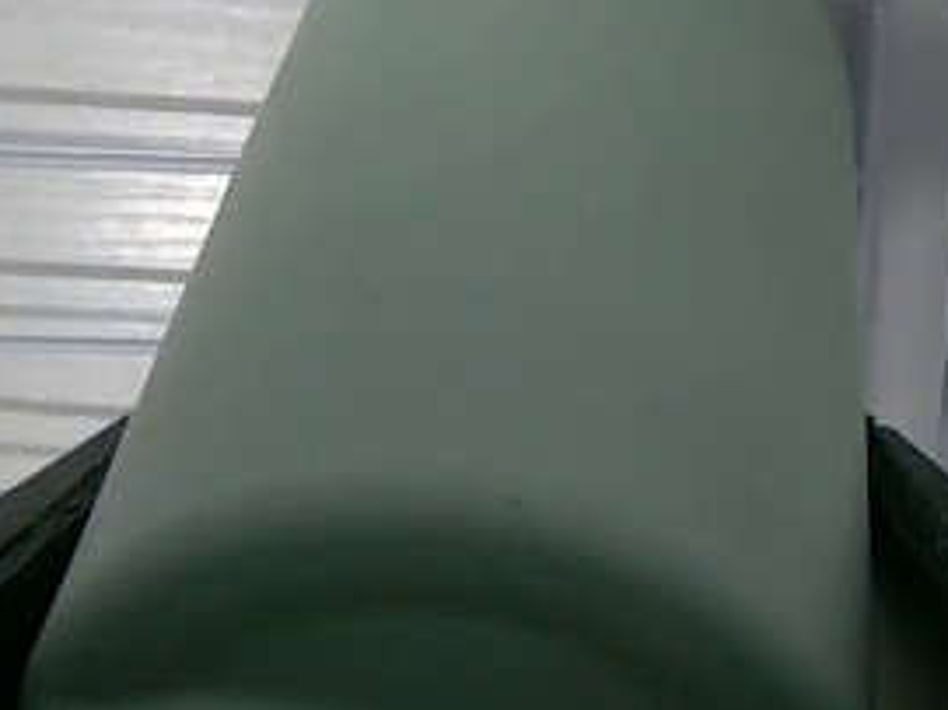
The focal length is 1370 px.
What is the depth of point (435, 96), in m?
0.132
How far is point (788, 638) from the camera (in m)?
0.094
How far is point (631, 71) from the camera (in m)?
0.139
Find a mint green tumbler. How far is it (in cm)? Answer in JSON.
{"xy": [449, 687], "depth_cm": 9.4}
